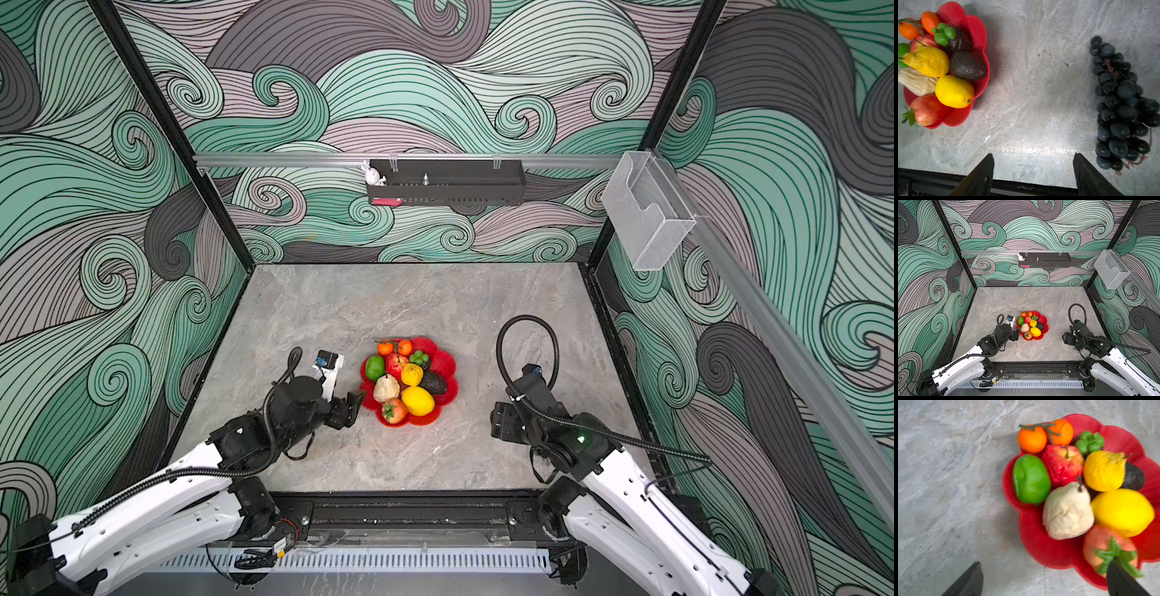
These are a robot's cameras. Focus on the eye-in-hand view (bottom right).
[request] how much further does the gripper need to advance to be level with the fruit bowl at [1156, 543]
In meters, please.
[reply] Around 0.09 meters
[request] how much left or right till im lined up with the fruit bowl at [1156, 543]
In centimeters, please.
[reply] Right 15 centimeters
